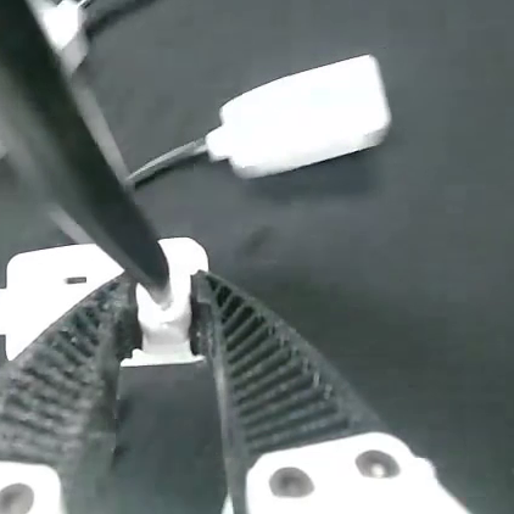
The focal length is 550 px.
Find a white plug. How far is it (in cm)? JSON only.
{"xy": [323, 113], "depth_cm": 19.5}
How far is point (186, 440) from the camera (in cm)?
18.6
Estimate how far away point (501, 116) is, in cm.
22.2
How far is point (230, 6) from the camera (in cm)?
23.9
